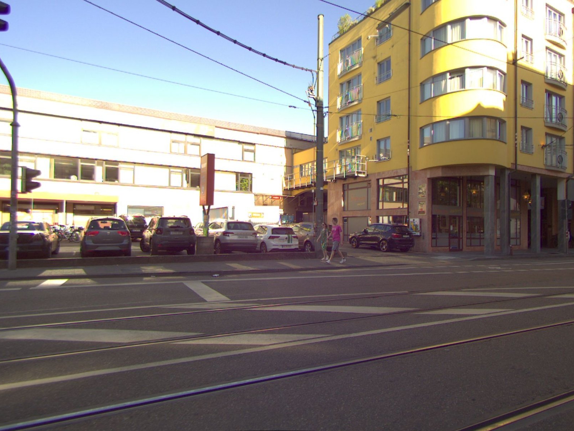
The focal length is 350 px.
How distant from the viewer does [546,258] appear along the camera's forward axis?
63.0ft

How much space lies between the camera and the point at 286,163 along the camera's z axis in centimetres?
3803

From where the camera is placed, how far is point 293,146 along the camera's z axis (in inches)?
1513

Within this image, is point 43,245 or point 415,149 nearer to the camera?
point 43,245

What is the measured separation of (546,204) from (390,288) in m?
30.8

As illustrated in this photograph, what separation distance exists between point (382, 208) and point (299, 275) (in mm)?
15348

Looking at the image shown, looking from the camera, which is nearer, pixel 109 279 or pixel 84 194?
pixel 109 279

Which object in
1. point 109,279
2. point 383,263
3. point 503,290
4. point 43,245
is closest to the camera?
point 503,290

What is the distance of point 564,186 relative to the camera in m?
25.4

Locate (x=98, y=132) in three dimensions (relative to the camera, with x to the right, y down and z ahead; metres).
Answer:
(-15.66, -6.61, 28.90)

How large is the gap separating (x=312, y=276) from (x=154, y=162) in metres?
24.4

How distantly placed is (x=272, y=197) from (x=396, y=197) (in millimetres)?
12490

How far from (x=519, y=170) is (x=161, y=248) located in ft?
73.1

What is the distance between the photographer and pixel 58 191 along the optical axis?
25582 millimetres

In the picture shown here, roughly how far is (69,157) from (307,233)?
23.1 metres

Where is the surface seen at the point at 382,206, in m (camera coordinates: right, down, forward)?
(7.06, -0.65, 26.52)

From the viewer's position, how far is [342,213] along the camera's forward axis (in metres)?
29.1

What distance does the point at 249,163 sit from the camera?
3573 cm

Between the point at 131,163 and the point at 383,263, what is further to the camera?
the point at 131,163

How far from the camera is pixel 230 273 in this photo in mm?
11976

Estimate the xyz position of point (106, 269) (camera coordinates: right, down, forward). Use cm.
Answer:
(-582, 167, 1117)

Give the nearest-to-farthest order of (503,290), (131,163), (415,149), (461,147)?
(503,290), (461,147), (415,149), (131,163)

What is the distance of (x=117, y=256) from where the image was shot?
12430 mm
